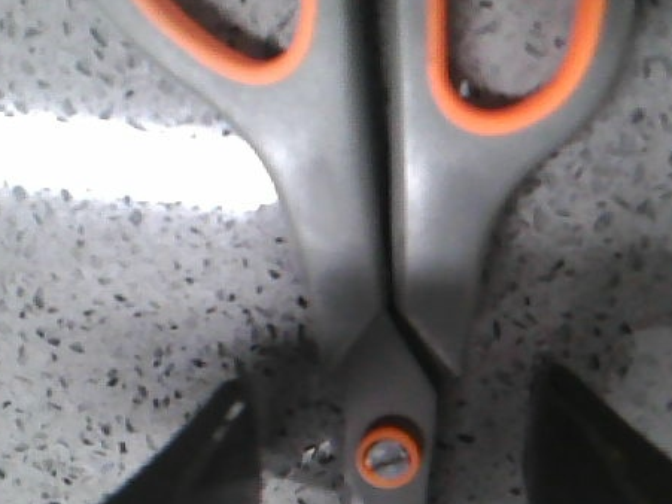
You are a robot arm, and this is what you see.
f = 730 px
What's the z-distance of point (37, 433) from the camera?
135 millimeters
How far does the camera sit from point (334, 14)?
100 millimeters
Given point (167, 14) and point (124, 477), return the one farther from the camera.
point (124, 477)
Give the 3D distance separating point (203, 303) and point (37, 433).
39 millimeters
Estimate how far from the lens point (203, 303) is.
125 millimeters
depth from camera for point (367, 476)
121 millimeters
